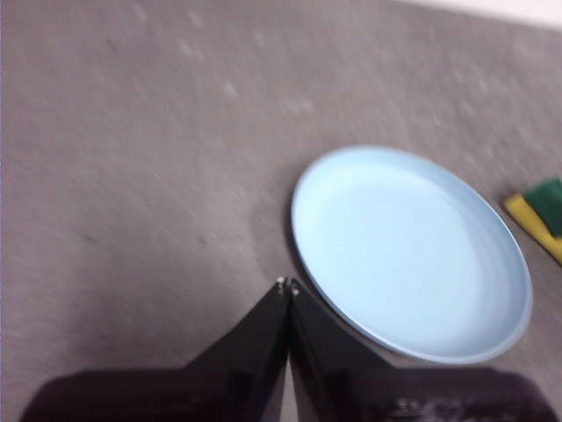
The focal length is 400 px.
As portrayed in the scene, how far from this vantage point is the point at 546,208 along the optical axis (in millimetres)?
383

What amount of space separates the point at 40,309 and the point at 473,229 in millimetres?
338

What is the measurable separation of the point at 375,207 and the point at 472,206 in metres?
0.093

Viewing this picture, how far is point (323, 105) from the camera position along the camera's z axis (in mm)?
445

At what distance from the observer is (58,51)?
1.247ft

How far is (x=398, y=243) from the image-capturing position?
1.109 feet

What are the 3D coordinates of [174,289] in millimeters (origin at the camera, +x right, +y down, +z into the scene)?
(-75, 51, 263)

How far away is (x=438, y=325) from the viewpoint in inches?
11.71

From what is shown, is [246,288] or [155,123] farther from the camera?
[155,123]

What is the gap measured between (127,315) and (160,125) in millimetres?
179

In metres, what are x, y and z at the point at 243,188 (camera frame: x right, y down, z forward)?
(-0.037, -0.020, 0.335)

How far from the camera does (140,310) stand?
24.9 cm

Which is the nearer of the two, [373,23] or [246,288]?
[246,288]

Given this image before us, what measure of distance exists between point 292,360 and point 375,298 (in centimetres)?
19.6

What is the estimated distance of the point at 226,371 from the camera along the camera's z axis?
0.057 meters

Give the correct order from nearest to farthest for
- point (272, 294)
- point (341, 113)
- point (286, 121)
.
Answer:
point (272, 294), point (286, 121), point (341, 113)

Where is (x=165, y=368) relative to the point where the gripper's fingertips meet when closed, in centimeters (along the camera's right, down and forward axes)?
(-7.1, 6.4, 9.9)

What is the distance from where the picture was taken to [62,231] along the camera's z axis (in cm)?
26.8

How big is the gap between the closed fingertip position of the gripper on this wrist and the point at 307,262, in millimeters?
164

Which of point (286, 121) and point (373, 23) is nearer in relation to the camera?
point (286, 121)

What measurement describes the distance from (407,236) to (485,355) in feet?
0.362

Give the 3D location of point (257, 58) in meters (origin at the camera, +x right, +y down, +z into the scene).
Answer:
(-0.035, -0.179, 0.468)

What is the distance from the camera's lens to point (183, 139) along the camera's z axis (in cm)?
35.2

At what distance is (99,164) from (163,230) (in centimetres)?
7.8

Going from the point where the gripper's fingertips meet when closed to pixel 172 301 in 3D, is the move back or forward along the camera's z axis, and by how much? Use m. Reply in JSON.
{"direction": "forward", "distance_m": 0.126}

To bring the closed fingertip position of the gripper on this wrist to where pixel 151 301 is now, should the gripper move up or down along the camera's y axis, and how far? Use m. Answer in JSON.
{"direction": "down", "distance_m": 0.030}

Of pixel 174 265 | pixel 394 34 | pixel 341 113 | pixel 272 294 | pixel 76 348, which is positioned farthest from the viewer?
pixel 394 34
